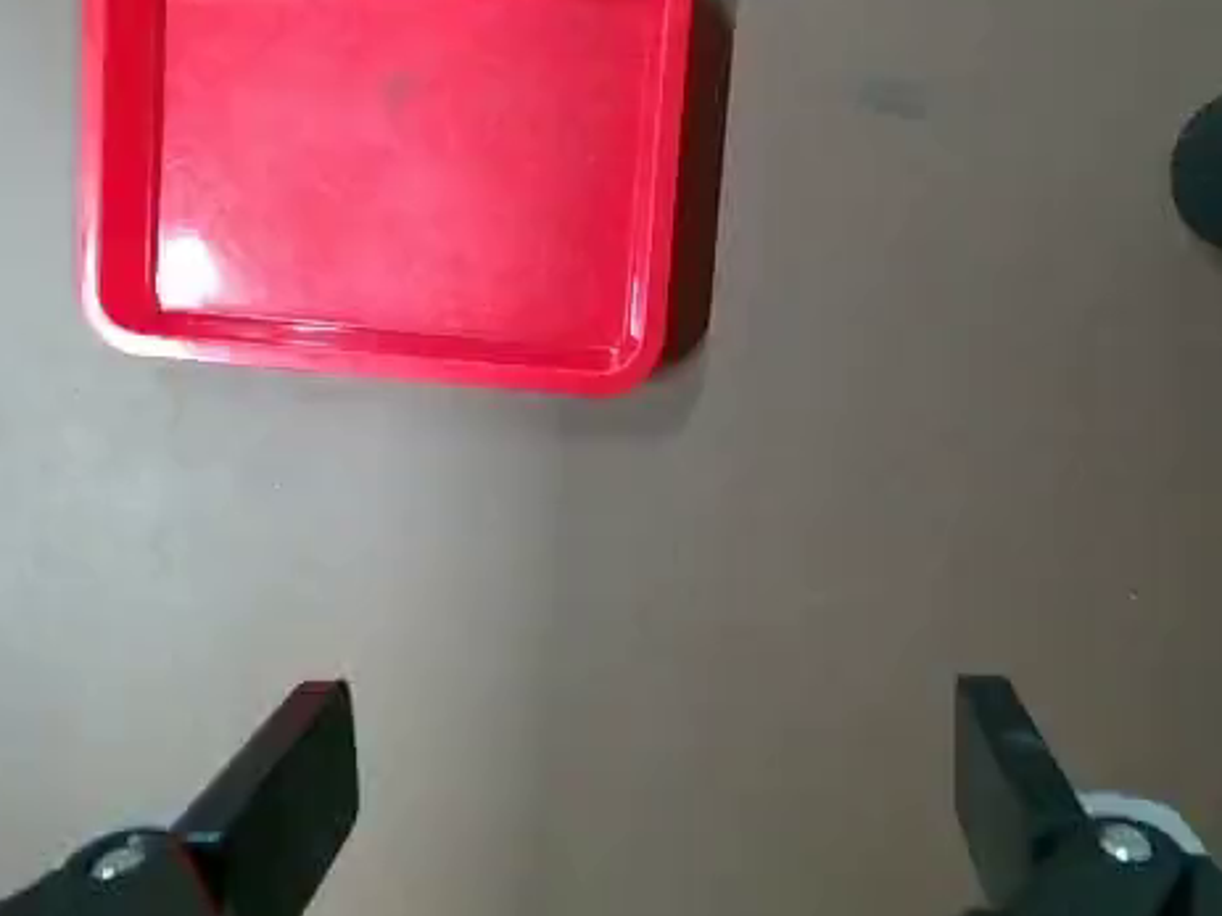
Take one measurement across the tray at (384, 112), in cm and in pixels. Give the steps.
True size ≈ 32.8 cm
Opposite edges: (83, 108), (675, 156)
Size in pixels = √((675 - 83)² + (156 - 108)²) = 594 px
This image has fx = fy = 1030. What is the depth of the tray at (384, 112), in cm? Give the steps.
Depth = focal length × true size / size in pixels = 1030 × 32.8 / 594 = 56.9 cm
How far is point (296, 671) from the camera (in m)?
0.620
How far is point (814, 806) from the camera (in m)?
0.620
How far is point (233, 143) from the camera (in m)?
0.587
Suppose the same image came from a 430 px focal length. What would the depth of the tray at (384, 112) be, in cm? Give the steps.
Depth = focal length × true size / size in pixels = 430 × 32.8 / 594 = 23.7 cm
